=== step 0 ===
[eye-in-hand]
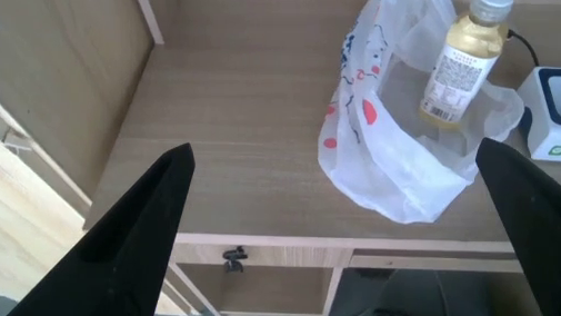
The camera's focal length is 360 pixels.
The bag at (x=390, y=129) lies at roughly 36.7cm from the camera.
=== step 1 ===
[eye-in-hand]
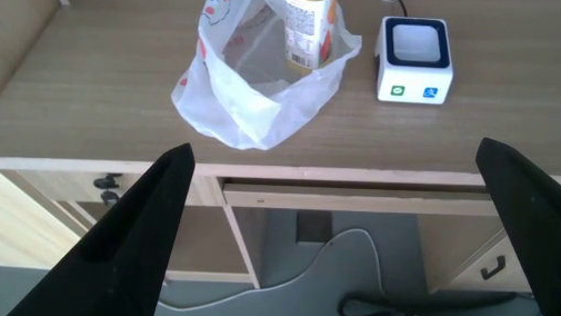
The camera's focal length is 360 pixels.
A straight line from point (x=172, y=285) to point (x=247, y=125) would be 82.6cm long.
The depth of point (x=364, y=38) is 60.5cm.
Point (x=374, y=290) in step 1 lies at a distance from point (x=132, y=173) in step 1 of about 80.3cm.
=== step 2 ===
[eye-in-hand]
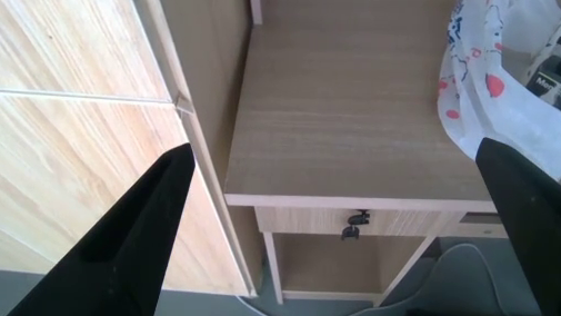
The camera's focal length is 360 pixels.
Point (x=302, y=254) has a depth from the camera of 100.9cm.
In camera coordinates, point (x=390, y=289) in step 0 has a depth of 105.1cm.
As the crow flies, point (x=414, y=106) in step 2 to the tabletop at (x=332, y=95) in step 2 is 11.7cm.
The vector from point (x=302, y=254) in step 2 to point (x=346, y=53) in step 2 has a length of 60.7cm.
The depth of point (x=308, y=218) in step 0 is 42.3cm.
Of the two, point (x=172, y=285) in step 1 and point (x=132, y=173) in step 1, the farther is point (x=172, y=285) in step 1.
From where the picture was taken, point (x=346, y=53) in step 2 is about 58.3cm away.
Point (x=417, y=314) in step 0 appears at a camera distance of 101.0cm.
